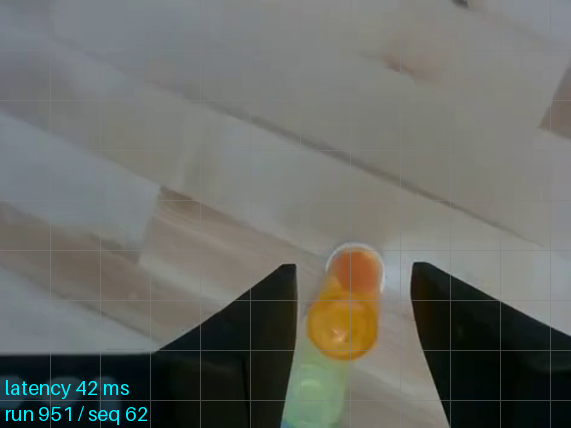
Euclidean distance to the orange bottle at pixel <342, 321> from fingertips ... 17 millimetres
